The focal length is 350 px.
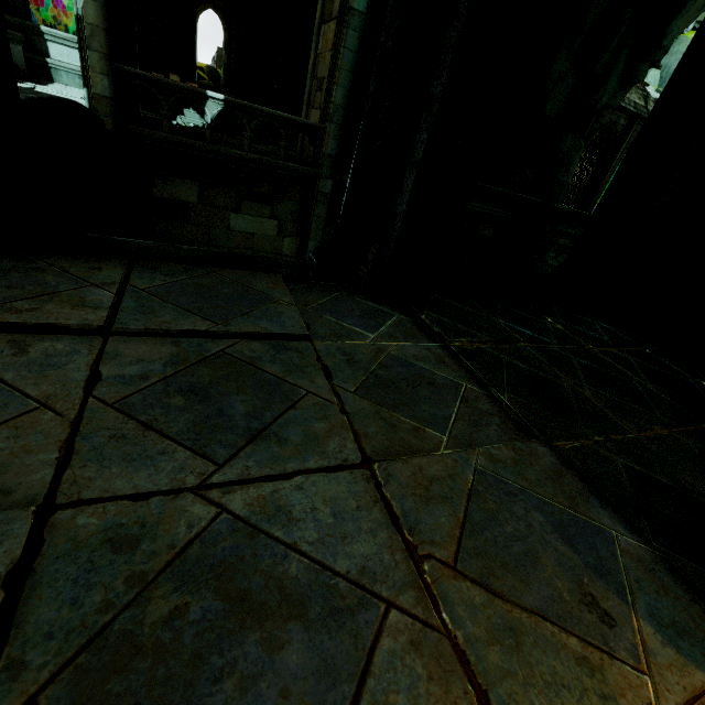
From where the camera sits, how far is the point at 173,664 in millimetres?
772

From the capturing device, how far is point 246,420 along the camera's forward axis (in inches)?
56.1

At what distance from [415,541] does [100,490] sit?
3.20 feet

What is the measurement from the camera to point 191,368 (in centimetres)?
161

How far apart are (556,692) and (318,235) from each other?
1242 centimetres

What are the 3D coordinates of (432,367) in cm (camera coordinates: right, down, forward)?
(49, 9, 216)

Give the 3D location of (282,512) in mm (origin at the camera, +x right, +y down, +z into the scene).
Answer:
(-224, 514, 1130)

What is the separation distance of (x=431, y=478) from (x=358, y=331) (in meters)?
1.24

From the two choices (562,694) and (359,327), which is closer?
(562,694)

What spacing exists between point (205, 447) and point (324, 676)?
2.51 feet

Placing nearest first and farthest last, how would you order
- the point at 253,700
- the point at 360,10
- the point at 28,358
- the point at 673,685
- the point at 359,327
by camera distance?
the point at 253,700 < the point at 673,685 < the point at 28,358 < the point at 359,327 < the point at 360,10

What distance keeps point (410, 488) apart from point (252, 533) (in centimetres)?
56

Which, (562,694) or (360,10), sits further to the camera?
(360,10)

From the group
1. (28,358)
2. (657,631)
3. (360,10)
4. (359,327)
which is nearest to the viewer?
(657,631)

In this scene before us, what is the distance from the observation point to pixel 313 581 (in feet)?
3.22

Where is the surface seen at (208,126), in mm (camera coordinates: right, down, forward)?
(-3922, -6176, 9617)

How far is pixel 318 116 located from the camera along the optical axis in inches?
426

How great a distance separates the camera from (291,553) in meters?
1.03

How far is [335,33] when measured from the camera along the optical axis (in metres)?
9.43

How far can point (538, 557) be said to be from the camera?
117 cm

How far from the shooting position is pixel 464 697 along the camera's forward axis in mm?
848

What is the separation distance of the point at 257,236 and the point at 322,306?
33.6 ft

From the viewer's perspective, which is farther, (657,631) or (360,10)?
(360,10)
